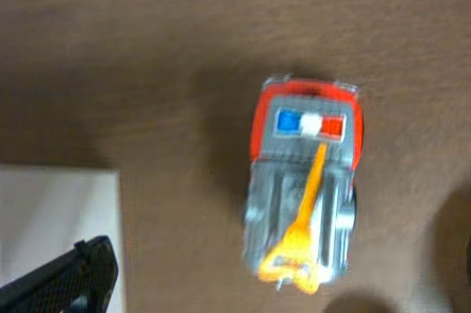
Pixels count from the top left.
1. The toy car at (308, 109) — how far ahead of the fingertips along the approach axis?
7.2 centimetres
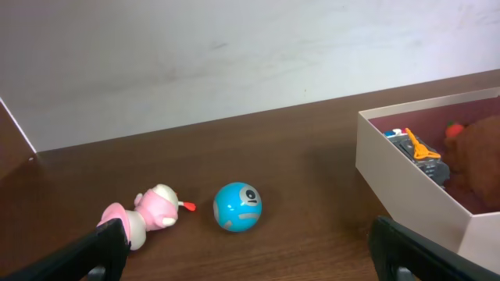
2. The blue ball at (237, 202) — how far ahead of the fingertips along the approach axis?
15.7 centimetres
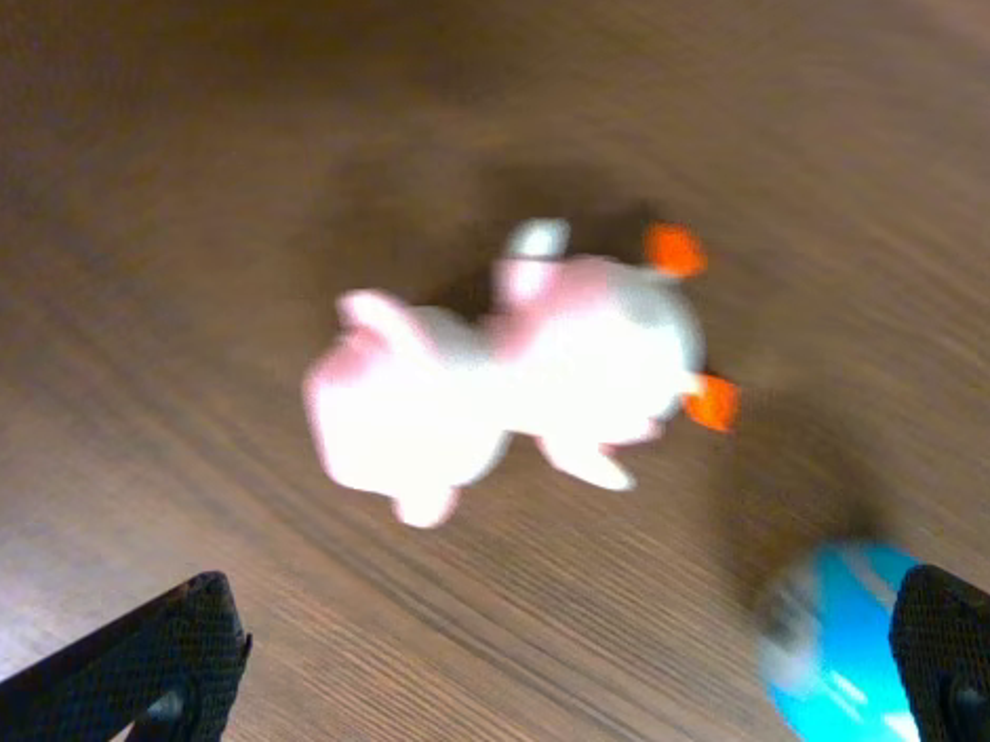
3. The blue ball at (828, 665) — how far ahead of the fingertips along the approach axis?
5.0 centimetres
